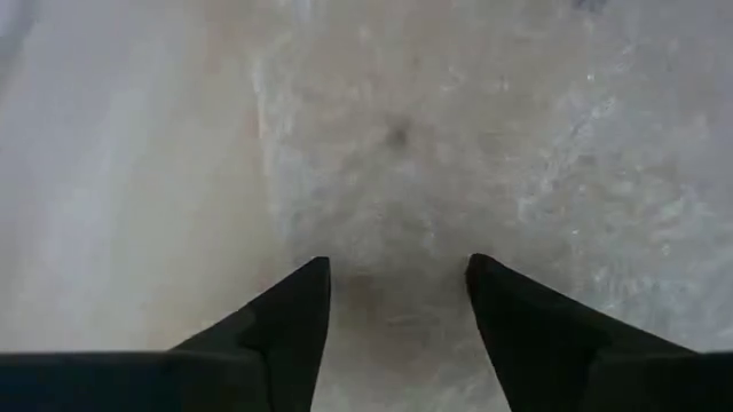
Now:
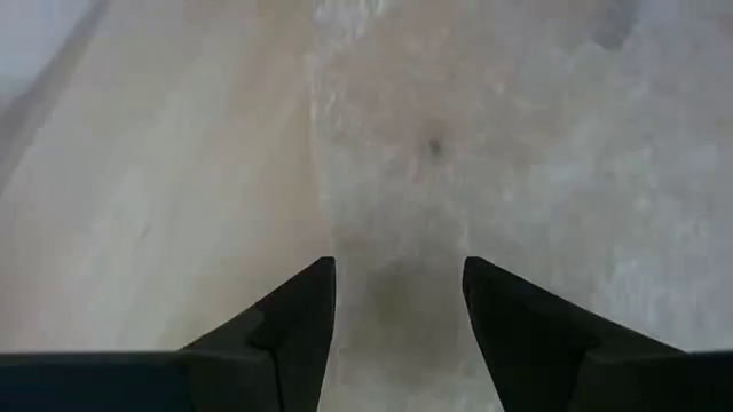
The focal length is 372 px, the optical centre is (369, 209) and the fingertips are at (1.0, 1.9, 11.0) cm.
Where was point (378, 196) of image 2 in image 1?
[336, 199]
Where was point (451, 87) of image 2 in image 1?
[411, 77]
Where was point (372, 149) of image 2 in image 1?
[328, 149]
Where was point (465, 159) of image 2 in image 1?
[430, 156]
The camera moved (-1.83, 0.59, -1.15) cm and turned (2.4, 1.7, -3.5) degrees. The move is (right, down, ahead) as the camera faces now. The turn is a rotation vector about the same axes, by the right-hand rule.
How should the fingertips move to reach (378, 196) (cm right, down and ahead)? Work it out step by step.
Match in image 1: (336, 199)
Lens distortion: small
Corrected for the turn = (336, 199) rotated by (-2.4, -1.7, 3.5) degrees = (325, 212)
Parallax in x = 325 - 378 = -53 px
Pixels from centre = 325 - 369 = -44 px
Depth = (focal length * move right - pixels from centre * move ahead) / parallax = (372 * (-1.83) - (-44) * (-1.15)) / (-53) = (-680.76 - 50.6) / (-53) = -731.36 / (-53) = 13.8 cm
Right of the camera = (x - centre x) * depth / focal length = (378 - 369) * 13.8 / 372 = 0.3 cm
Down from the camera = (y - centre y) * depth / focal length = (196 - 209) * 13.8 / 372 = -0.5 cm
From the fingertips = (right, down, depth) - fingertips = (0.3, -0.5, 13.8) - (1.0, 1.9, 11.0) = (-0.7, -2.4, 2.8) cm
Between the fingers? no
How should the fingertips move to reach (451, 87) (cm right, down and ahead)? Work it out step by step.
Match in image 1: (411, 77)
Lens distortion: small
Corrected for the turn = (411, 77) rotated by (-2.4, -1.7, 3.5) degrees = (407, 97)
Parallax in x = 407 - 451 = -44 px
Pixels from centre = 407 - 369 = 38 px
Depth = (focal length * move right - pixels from centre * move ahead) / parallax = (372 * (-1.83) - 38 * (-1.15)) / (-44) = (-680.76 - (-43.7)) / (-44) = -637.06 / (-44) = 14.5 cm
Right of the camera = (x - centre x) * depth / focal length = (451 - 369) * 14.5 / 372 = 3.2 cm
Down from the camera = (y - centre y) * depth / focal length = (87 - 209) * 14.5 / 372 = -4.8 cm
From the fingertips = (right, down, depth) - fingertips = (3.2, -4.8, 14.5) - (1.0, 1.9, 11.0) = (2.2, -6.7, 3.5) cm
Between the fingers? no
